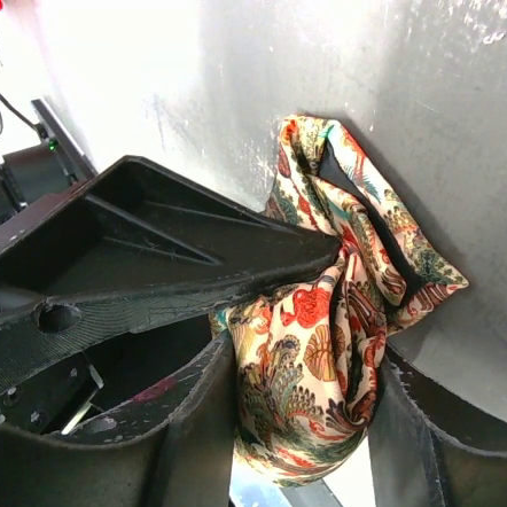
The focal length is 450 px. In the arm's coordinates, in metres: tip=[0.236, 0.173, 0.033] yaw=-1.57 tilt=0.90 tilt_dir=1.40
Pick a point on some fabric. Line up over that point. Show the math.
Fabric: at (309, 341)
Where the gripper would land: (358, 306)
Offset right in the picture ~ 0.020 m (measured parallel to the ground, though from here the point appears left of the landing spot)
Offset up in the picture ~ 0.028 m (measured parallel to the ground, though from here the point appears below the landing spot)
Picture right, in the arm's axes = (cos(yaw), sin(yaw)) = (cos(-1.57), sin(-1.57)) = (0.001, -1.000)
Picture up, in the arm's axes = (-sin(yaw), cos(yaw)) = (1.000, 0.001)
Move = offset right * picture right + offset up * picture up = 0.020 * (0.001, -1.000) + 0.028 * (1.000, 0.001) = (0.028, -0.020) m
New position = tip + move = (0.236, 0.173) + (0.028, -0.020) = (0.264, 0.153) m
Length of the move = sqrt(0.028**2 + (-0.020)**2) = 0.034 m
Lined up before moving (within 0.02 m)? 0.034 >= 0.02, so no
